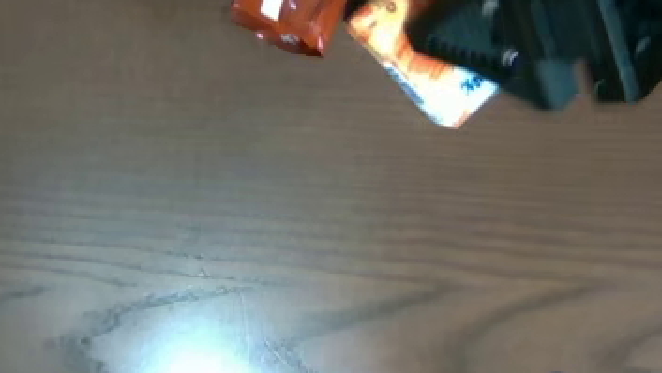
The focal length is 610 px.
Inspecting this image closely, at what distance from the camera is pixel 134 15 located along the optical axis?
289 mm

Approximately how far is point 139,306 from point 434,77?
0.620 ft

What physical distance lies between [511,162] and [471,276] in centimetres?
6.5

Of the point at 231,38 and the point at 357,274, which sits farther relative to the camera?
the point at 357,274

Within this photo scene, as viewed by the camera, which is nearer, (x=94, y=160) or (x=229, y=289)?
(x=94, y=160)

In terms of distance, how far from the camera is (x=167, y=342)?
0.317m

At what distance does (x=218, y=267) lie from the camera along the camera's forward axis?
317 mm

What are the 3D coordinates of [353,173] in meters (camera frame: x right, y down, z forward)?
(0.010, -0.007, 0.326)

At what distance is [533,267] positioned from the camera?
1.169 ft

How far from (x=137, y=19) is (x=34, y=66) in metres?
0.056

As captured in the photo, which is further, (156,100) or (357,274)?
(357,274)

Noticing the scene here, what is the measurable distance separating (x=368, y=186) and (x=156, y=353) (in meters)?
0.144

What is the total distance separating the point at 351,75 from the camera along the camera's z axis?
317 millimetres

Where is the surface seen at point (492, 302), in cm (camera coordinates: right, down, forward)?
(8.7, 6.5, 35.4)

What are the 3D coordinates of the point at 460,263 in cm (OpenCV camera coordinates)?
(6.9, 4.2, 34.6)

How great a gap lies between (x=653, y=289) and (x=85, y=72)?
1.098 ft

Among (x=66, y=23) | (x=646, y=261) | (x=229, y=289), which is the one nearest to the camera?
(x=66, y=23)

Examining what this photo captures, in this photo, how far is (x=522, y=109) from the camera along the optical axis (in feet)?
1.118

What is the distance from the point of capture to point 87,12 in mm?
283

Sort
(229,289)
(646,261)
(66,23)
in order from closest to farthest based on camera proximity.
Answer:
(66,23)
(229,289)
(646,261)

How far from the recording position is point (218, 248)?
0.315 metres

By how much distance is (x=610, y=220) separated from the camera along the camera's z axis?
36.2 cm

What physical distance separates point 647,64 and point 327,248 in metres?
0.169
